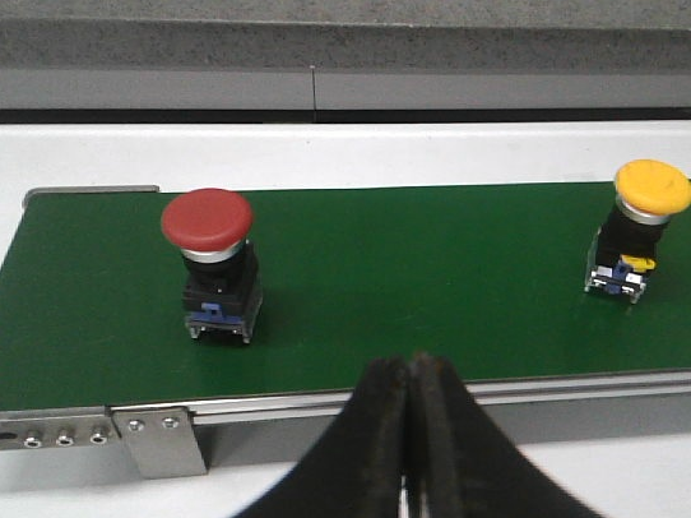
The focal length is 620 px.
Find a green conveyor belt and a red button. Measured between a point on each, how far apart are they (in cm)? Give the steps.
Green conveyor belt: at (465, 274), depth ≈ 35.9 cm
Red button: at (205, 220), depth ≈ 27.2 cm
Gap across the image ≈ 12.4 cm
Depth gap = 35.9 - 27.2 = 8.7 cm
Straight-line distance = sqrt(gap across the image^2 + depth gap^2) = sqrt(12.4^2 + 8.7^2) = 15.1 cm
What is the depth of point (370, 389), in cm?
10.3
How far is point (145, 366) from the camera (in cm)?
30.4
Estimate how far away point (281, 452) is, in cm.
35.2
